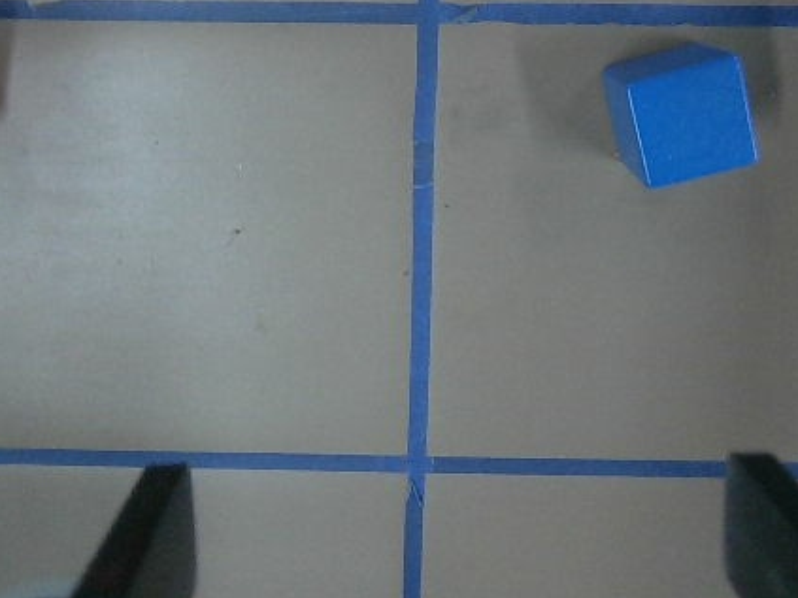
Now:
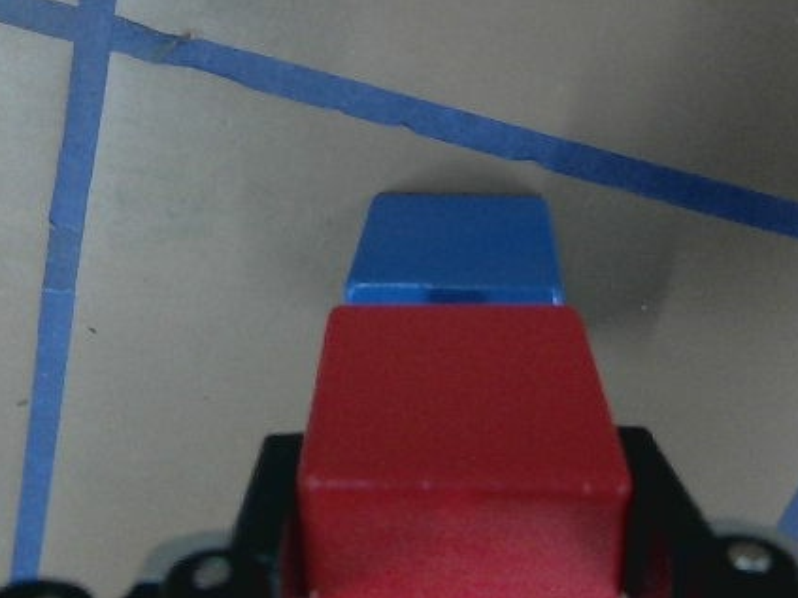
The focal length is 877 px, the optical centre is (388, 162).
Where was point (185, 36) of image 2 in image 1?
[480, 4]
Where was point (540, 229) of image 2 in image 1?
[708, 49]
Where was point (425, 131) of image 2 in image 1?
[624, 22]
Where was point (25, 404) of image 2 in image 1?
[408, 274]
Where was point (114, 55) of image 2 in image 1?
[440, 26]
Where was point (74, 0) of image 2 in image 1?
[415, 0]
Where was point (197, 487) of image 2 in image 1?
[525, 303]
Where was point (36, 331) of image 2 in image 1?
[411, 218]
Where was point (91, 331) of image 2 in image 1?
[445, 208]
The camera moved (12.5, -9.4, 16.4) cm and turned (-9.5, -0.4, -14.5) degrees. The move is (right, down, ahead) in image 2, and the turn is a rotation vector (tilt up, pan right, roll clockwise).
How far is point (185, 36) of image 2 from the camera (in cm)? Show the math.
Same point in image 1: (480, 4)
Lens distortion: small
With the camera's turn undone = (480, 4) rotated by (9.5, 0.4, 14.5) degrees = (547, -120)
Parallax in x = 547 - 185 = 362 px
Pixels from centre = 547 - 388 = 159 px
Depth = (focal length × move right - pixels from centre × move ahead) / parallax = (877 × 12.5 - 159 × 16.4) / 362 = (10962.5 - 2607.6) / 362 = 8354.9 / 362 = 23.1 cm
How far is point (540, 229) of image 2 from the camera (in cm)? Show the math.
Same point in image 1: (708, 49)
Lens distortion: small
With the camera's turn undone = (708, 49) rotated by (9.5, 0.4, 14.5) degrees = (761, -14)
Parallax in y = -14 - 229 = -243 px
Pixels from centre = -14 - 162 = -176 px
Depth = (focal length × move down - pixels from centre × move ahead) / parallax = (877 × (-9.4) - (-176) × 16.4) / (-243) = (-8243.8 - (-2886.4)) / (-243) = -5357.4 / (-243) = 22.0 cm
